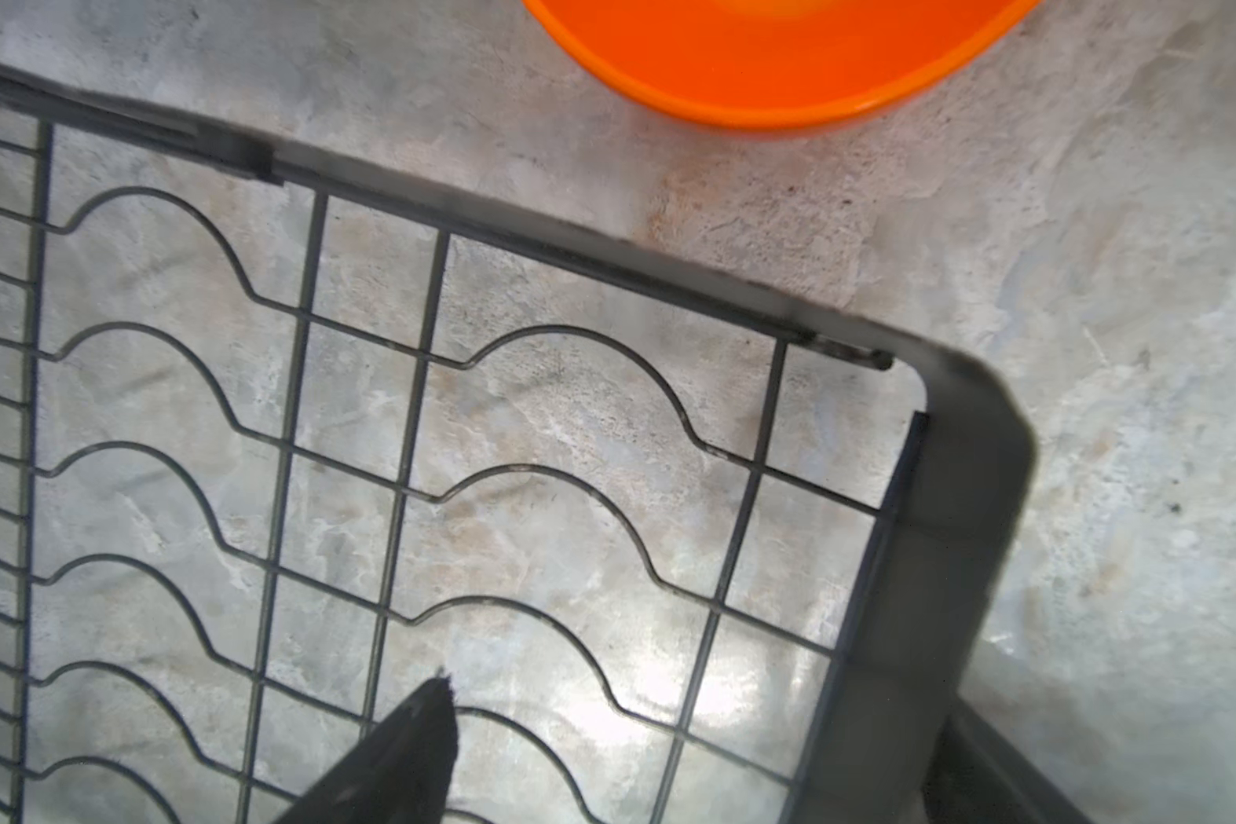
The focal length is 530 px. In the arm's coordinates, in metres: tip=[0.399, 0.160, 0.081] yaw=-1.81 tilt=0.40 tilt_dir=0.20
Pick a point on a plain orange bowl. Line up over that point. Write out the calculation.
Plain orange bowl: pixel (746, 31)
Going straight down, the gripper lands at: (715, 563)
Error right in the picture ≈ 0.010 m
Error up in the picture ≈ 0.126 m
Picture right, in the arm's axes = (cos(yaw), sin(yaw)) = (cos(-1.81), sin(-1.81)) = (-0.237, -0.972)
Picture up, in the arm's axes = (-sin(yaw), cos(yaw)) = (0.972, -0.237)
Move = error right × picture right + error up × picture up = 0.010 × (-0.237, -0.972) + 0.126 × (0.972, -0.237) = (0.120, -0.040) m
New position = tip + move = (0.399, 0.160) + (0.120, -0.040) = (0.519, 0.120) m
Length of the move = √(0.120² + (-0.040)²) = 0.126 m
Lined up to begin with (within 0.02 m)? 0.126 ≥ 0.02, so no
